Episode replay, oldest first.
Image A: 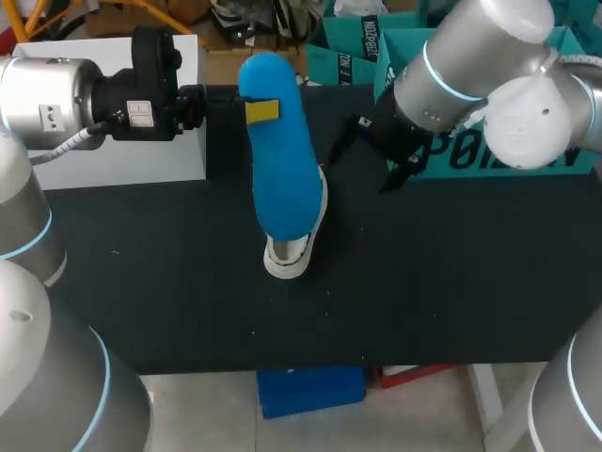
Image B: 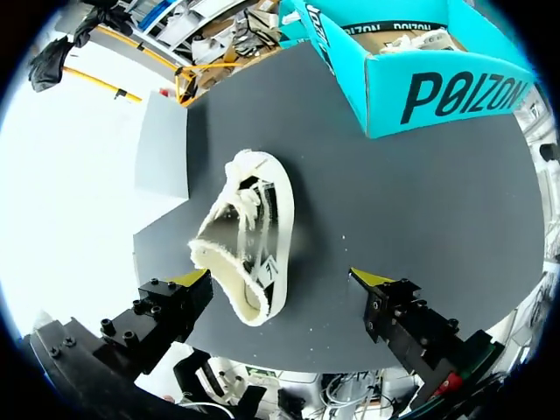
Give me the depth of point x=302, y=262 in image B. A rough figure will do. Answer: Approximately 260 mm
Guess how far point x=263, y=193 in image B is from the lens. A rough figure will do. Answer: Approximately 234 mm
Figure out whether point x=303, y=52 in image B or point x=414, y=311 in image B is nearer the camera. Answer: Point x=414, y=311 in image B
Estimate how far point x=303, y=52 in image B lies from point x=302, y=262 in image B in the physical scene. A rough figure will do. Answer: Approximately 426 mm
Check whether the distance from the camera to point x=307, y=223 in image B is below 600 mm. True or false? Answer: True
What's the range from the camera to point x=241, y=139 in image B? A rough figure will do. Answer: Approximately 332 mm
